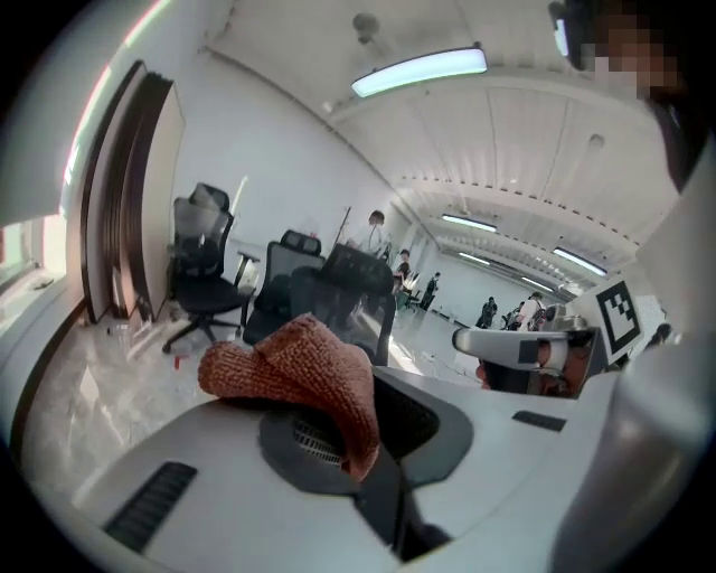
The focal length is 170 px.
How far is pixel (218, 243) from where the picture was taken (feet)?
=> 3.9 feet
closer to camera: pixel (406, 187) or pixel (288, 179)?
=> Pixel (288, 179)
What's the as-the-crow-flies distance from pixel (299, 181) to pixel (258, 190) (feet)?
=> 2.0 feet
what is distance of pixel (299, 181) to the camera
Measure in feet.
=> 7.1 feet
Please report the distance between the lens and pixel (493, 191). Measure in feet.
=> 7.1 feet
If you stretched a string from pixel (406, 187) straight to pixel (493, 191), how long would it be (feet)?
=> 5.7 feet
